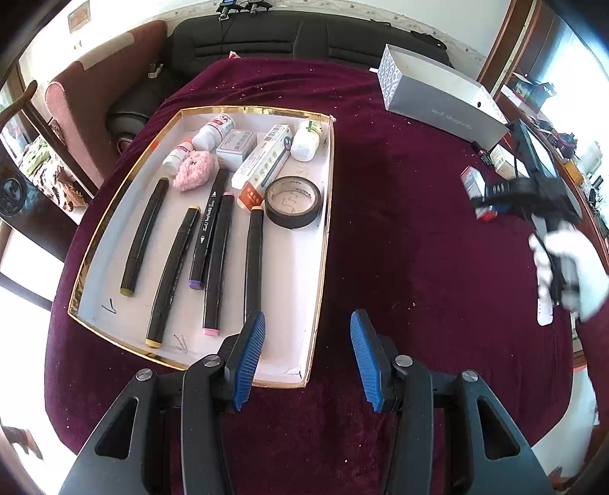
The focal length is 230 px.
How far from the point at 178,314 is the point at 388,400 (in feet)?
0.609

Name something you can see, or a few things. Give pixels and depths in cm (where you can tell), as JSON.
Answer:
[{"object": "gold-rimmed white tray", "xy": [322, 244], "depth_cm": 19.1}, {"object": "long white carton", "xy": [263, 162], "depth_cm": 24.0}, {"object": "long grey box", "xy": [438, 103], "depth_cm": 32.1}, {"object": "pink puff", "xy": [194, 170], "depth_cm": 22.2}, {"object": "black sofa", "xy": [305, 38]}]

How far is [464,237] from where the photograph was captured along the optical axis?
265 millimetres

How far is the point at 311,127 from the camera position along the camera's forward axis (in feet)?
0.871

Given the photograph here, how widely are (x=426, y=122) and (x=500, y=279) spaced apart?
0.338 meters

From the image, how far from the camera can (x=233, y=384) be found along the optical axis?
0.068m

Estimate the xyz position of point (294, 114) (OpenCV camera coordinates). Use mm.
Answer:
(-15, -194, 274)

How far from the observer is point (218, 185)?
234mm

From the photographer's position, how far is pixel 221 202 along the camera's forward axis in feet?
0.744

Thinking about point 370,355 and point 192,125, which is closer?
point 370,355

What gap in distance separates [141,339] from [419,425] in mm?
220

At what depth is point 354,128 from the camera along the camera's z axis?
0.333m

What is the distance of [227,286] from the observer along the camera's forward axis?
0.662 ft

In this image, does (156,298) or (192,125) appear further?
(192,125)

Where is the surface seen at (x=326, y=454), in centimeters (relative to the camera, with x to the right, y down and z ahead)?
(1.8, 16.7, 14.7)

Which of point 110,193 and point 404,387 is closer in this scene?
point 404,387

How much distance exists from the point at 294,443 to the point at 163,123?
46.3cm

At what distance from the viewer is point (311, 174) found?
0.887 feet
